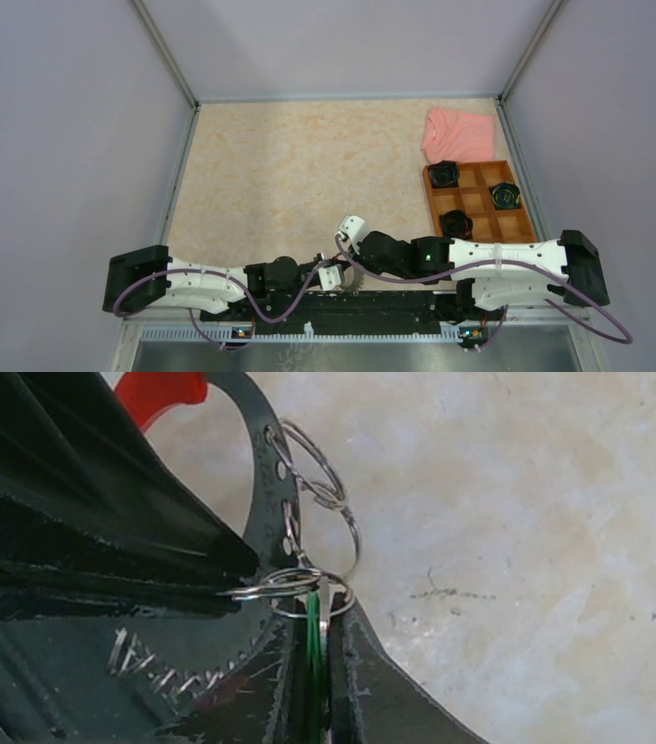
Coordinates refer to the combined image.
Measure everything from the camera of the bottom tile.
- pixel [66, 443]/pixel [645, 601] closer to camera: pixel [66, 443]
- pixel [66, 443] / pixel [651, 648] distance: 0.23m
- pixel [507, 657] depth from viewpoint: 0.27m
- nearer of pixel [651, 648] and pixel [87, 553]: pixel [87, 553]
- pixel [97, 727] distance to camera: 0.26m
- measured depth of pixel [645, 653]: 0.27m
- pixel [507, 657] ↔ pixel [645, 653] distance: 0.06m
